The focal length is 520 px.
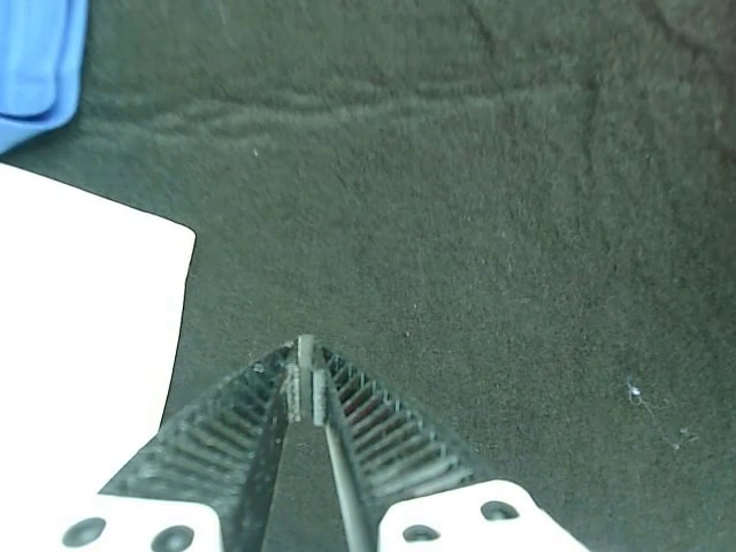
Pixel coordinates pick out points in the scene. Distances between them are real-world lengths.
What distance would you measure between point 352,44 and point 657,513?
0.204m

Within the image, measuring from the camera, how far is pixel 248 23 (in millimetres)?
167

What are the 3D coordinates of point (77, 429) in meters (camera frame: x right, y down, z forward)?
(-0.104, 0.060, 0.197)

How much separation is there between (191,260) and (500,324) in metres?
0.113

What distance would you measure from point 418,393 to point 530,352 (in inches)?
1.71

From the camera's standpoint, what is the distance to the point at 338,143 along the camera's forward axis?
17.7 cm

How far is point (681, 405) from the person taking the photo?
7.51 inches

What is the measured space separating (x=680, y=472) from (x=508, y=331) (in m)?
0.085

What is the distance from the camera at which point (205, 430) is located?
0.308 feet

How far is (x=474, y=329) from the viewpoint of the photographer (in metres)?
0.188

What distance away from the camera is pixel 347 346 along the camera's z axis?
7.49 inches

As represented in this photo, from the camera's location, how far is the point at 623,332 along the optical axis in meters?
0.187

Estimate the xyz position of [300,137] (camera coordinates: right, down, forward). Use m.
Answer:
(-0.018, -0.044, 0.176)

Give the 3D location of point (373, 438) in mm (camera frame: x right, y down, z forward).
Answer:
(3, 31, 95)

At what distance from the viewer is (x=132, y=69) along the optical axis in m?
0.174

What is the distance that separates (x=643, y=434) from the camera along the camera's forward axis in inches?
7.61

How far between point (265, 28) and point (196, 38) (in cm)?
2.4

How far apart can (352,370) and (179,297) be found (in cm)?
9.3
